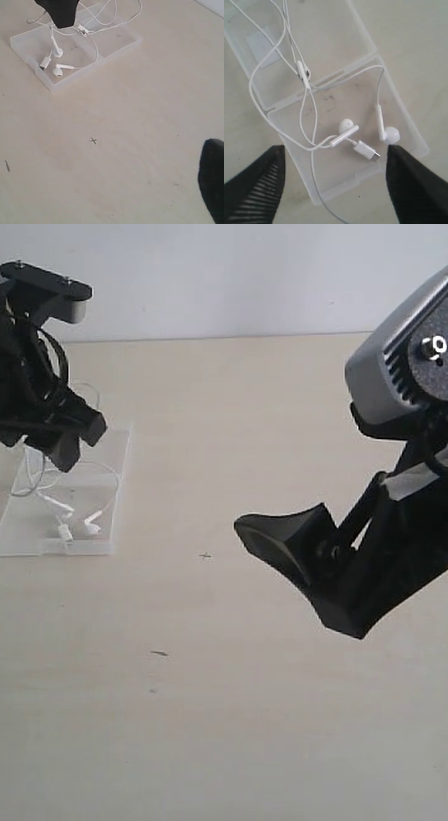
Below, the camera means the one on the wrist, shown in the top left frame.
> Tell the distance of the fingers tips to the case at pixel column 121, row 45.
approx 41.7 centimeters
